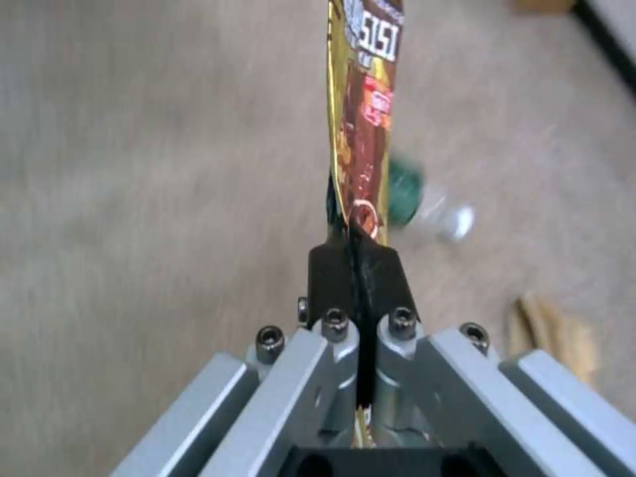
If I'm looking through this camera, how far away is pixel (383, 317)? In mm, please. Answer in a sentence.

The estimated depth of pixel (383, 317) from the camera is 97 millimeters.

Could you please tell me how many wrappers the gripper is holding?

One wrapper

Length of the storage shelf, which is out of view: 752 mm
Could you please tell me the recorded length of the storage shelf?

The storage shelf is recorded as 752 mm long.

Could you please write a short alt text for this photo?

A robotic gripper holds a shiny gold and brown snack wrapper above a carpeted floor.

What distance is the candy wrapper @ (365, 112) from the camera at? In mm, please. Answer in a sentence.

By my estimate, the candy wrapper @ (365, 112) is 144 millimeters from the camera.

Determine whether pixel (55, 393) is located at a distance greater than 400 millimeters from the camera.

no

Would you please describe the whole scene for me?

A metal gripper with black fingertips is holding a colourful snack wrapper over a greyish-beige floor. Behind it, out of focus, are a green and clear object and a tan item lying on the floor. Part of a brown object and a dark edge can be seen in the top right corner.

